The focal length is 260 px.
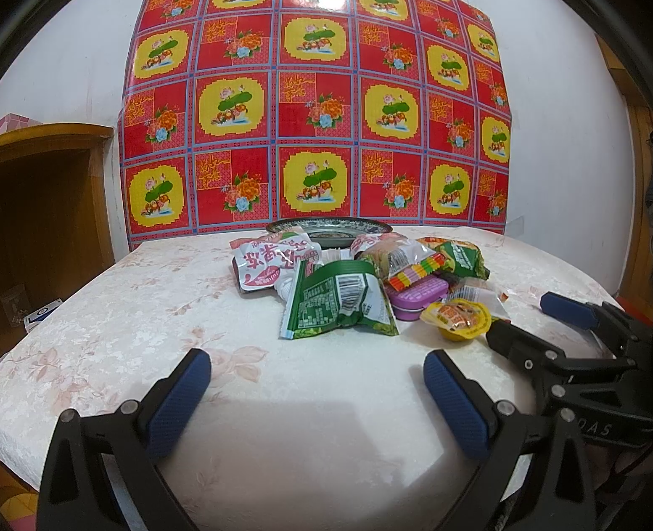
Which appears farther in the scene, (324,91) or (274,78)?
(324,91)

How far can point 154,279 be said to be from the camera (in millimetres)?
216

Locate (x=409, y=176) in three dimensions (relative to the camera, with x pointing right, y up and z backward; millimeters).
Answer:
(166, 178, -474)

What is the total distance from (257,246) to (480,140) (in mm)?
565

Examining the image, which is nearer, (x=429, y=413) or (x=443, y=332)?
(x=429, y=413)

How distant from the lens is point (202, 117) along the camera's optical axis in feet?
1.170

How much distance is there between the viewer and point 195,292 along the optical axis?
194mm

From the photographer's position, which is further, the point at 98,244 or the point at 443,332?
the point at 98,244

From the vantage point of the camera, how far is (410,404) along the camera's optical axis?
0.095m

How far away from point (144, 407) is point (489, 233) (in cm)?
48.4

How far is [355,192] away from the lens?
0.464 metres

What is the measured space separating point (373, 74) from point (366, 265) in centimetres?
44.1

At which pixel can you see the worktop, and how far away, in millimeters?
(115, 310), 155 millimeters

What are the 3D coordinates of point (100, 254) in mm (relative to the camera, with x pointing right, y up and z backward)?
(-428, 28, -351)

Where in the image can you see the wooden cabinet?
(45, 210)

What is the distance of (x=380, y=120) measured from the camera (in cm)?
42.4

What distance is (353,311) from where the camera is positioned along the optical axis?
0.141m

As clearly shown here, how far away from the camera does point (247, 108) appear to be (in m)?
0.369

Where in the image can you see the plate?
(326, 233)

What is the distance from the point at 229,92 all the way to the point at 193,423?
46.8 centimetres
